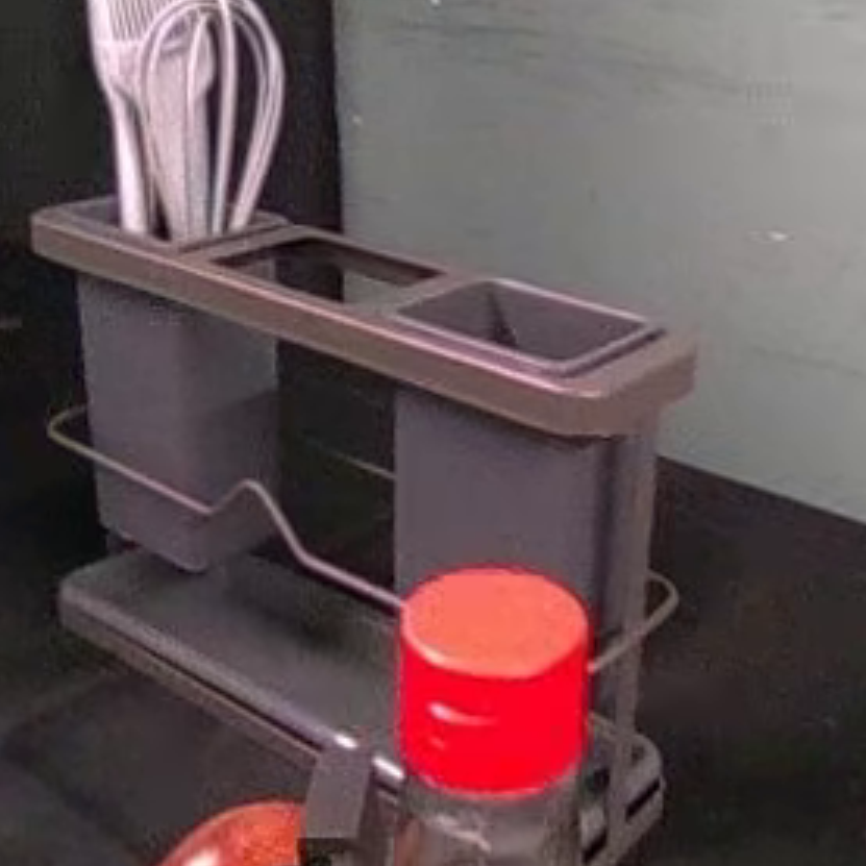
Query: How wide does the hand have to open to take the red cap? No need to be exact.
Result: ~3 cm
Query: Camera-to-red cap range? No need to be exact.
Result: ~18 cm
